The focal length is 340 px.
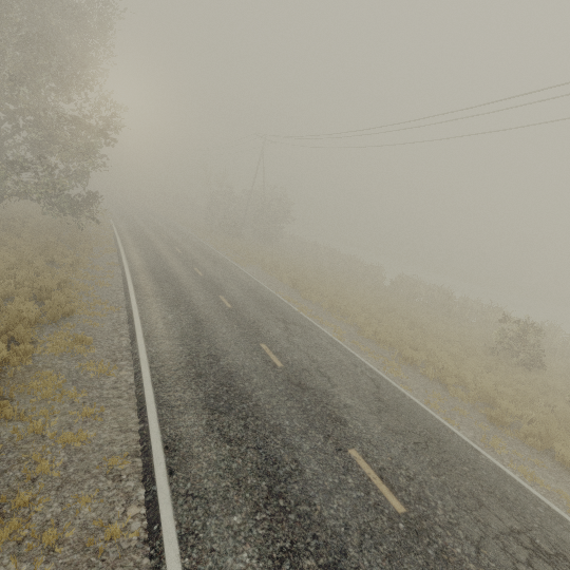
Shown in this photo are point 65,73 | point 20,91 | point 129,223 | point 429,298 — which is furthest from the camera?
point 129,223

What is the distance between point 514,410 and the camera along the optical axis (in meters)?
9.71

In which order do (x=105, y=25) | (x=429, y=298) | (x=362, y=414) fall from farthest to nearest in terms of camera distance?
(x=429, y=298) → (x=105, y=25) → (x=362, y=414)

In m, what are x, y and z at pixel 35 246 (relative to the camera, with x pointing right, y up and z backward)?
(-11.63, 1.76, -16.09)

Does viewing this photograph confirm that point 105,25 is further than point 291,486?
Yes

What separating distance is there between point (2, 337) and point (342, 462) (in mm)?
8248

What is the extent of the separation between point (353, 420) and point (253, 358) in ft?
11.3

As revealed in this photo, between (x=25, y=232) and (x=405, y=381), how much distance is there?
2080 cm

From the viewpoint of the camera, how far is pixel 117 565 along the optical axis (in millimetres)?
4159

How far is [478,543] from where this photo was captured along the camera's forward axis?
5.24 m

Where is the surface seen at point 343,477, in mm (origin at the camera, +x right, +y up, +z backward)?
(1071, -3510, -6021)

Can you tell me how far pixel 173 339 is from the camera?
33.5 ft

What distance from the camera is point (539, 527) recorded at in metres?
5.91

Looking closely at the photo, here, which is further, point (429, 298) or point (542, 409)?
point (429, 298)

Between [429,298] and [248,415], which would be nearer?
[248,415]

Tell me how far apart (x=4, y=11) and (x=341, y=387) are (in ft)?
65.4

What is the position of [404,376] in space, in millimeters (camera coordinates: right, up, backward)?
(4205, -3216, -11644)

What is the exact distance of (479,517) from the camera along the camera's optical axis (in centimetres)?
577

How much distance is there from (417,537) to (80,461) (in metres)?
5.52

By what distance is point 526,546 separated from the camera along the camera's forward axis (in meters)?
5.40

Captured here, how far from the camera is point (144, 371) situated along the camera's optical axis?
27.2ft

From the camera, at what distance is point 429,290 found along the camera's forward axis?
25.5m
